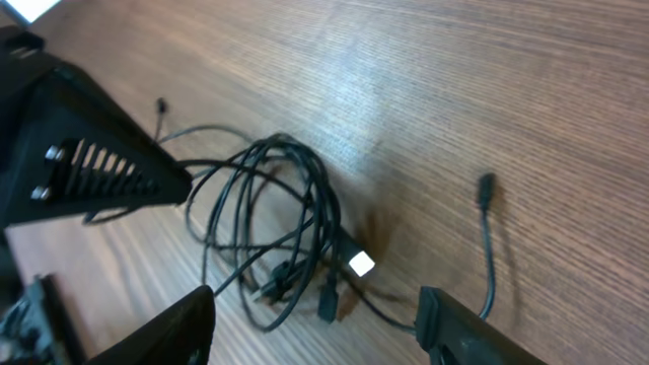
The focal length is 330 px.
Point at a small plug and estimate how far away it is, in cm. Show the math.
Position in the image: (488, 180)
Edges: (483, 211), (488, 173)
Span in the image = √((488 - 483)² + (211 - 173)²) = 38 px
Physical span ≈ 2.3 cm
Depth = focal length · physical span / span in the image = 330 · 2.3 / 38 = 20.0 cm
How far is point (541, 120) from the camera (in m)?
0.187
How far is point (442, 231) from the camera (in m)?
0.202
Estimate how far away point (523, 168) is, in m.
0.186
